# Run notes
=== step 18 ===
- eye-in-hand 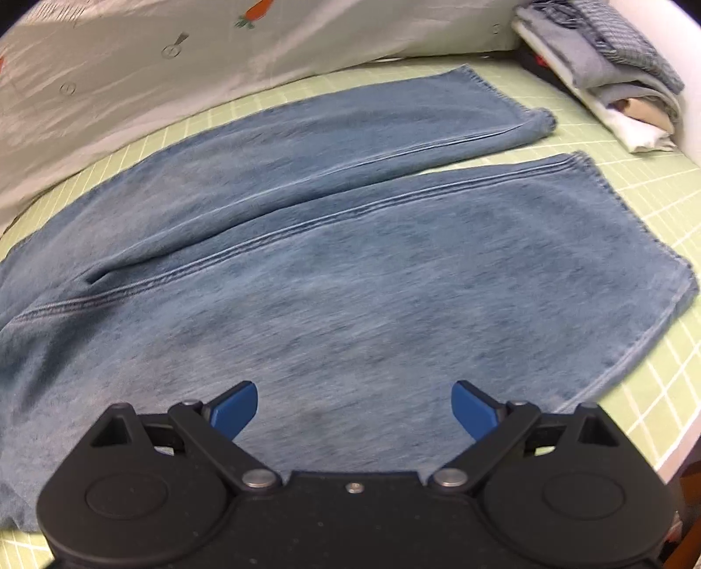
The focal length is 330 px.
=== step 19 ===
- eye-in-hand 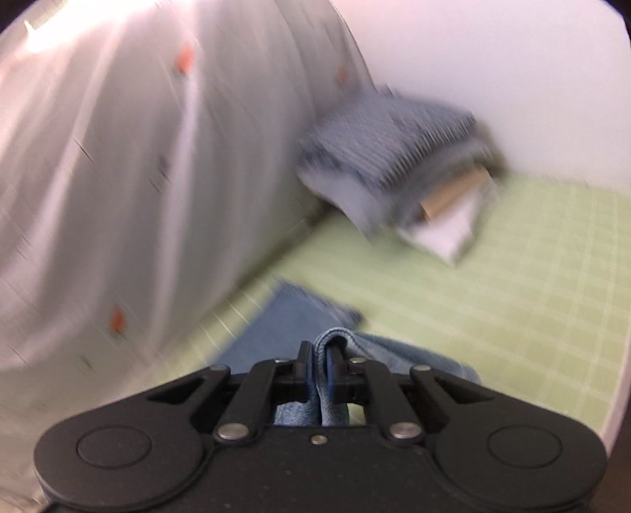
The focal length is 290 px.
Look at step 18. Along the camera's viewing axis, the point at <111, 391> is 18.3 cm out.
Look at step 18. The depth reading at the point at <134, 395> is 18.2 cm.
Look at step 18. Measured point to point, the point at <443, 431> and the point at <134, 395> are 20.4 cm apart.
